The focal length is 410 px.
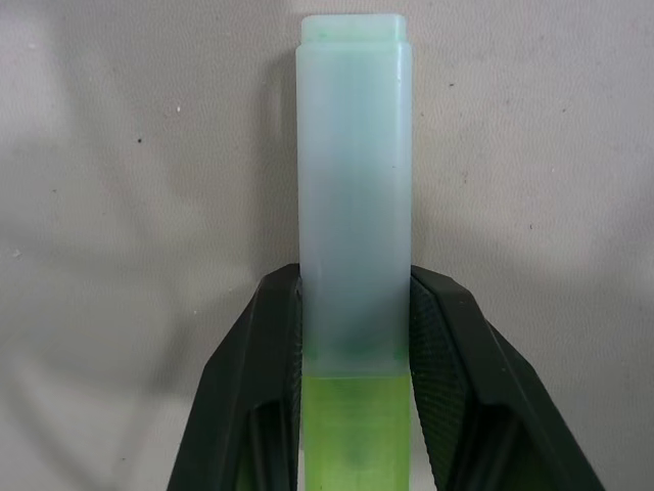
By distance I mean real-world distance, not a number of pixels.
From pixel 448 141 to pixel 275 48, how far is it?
44 mm

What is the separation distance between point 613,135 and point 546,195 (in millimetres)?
21

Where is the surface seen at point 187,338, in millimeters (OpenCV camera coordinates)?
(-36, 24, 105)

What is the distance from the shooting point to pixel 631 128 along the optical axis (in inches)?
3.70

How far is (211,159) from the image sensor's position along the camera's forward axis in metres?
0.10

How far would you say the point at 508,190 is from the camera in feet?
0.31

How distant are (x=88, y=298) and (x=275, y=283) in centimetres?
5.6

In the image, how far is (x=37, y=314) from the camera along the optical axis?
0.11 metres

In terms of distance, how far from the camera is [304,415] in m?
0.10

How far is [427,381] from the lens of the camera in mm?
79

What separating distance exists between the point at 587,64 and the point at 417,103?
0.135 feet

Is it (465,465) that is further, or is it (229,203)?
(229,203)

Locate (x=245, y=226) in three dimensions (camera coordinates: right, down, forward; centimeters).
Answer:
(-1.9, -0.5, 9.6)

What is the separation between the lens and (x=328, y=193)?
0.09m

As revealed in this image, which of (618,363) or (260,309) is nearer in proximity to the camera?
(260,309)

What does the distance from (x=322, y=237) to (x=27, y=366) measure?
0.09 meters

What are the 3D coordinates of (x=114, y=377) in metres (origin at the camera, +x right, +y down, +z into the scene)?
(-0.059, 0.037, 0.111)

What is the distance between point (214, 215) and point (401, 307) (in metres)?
0.05

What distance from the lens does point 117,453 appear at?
4.56 inches

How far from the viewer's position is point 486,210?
0.10m
